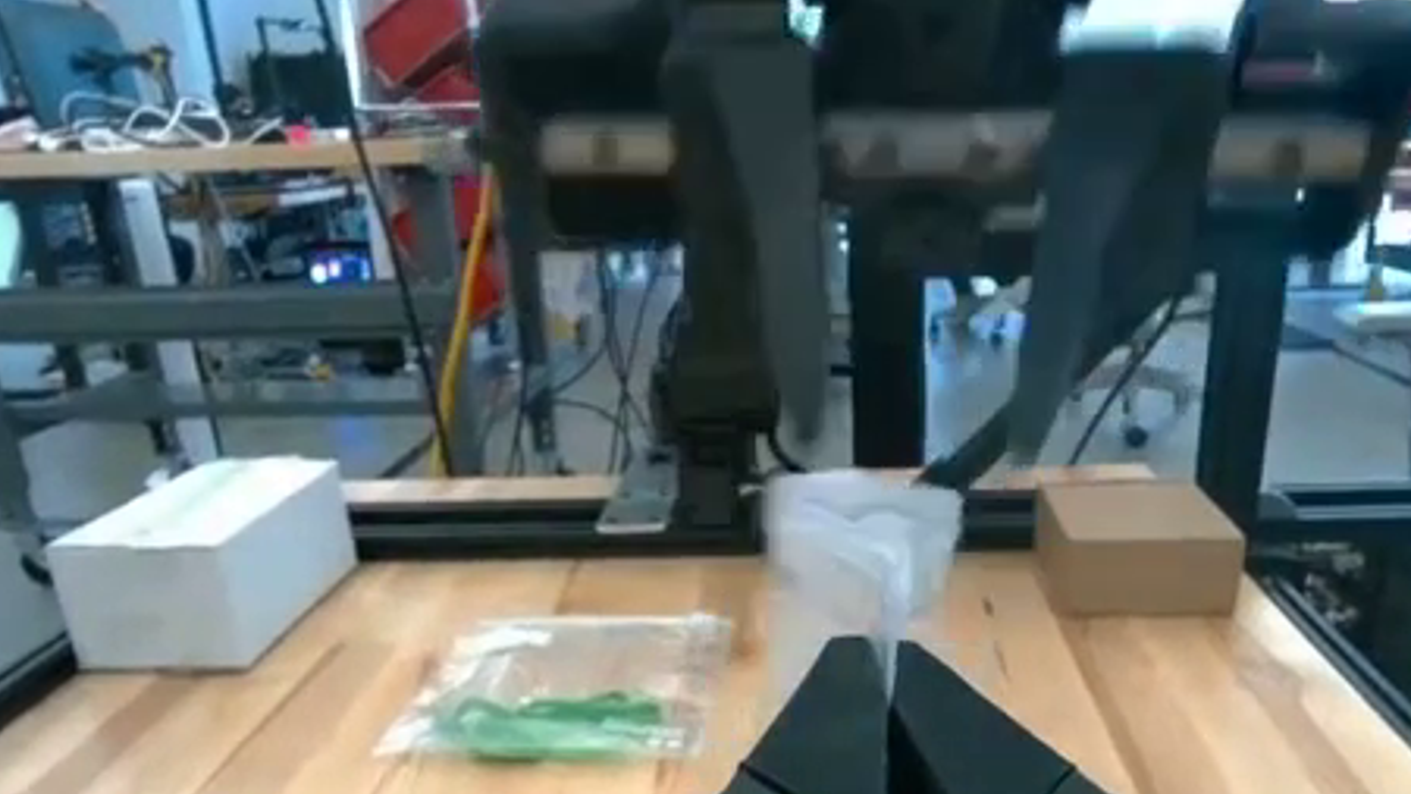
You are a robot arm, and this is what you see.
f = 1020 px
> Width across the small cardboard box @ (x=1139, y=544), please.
12cm.
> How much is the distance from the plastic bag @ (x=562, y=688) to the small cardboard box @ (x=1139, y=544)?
35cm.
